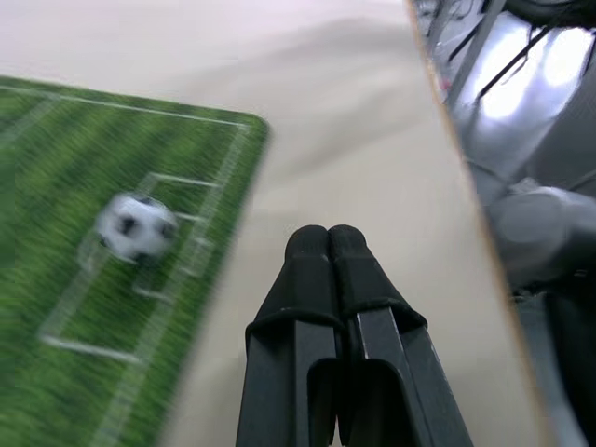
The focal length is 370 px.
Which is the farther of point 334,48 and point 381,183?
point 334,48

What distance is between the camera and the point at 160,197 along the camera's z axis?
15.3cm

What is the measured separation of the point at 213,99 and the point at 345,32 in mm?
140

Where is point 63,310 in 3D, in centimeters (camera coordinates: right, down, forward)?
(-7.5, 2.8, 11.7)

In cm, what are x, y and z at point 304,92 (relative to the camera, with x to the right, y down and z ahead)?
(0.4, -8.1, 22.4)

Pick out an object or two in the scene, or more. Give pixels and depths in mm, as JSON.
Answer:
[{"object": "ball", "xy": [136, 226], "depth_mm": 131}]

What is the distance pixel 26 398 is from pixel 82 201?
77 millimetres

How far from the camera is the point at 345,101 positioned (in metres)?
0.220

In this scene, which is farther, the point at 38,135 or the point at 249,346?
the point at 38,135

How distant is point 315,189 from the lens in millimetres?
164

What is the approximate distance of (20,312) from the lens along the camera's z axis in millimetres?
114

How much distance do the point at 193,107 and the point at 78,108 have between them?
0.062m

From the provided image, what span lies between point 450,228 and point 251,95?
0.449 ft

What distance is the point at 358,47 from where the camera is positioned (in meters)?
0.273

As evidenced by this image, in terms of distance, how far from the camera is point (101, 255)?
0.131 m

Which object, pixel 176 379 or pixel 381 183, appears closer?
pixel 176 379

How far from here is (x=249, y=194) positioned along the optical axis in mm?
159

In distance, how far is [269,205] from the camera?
15.6 centimetres
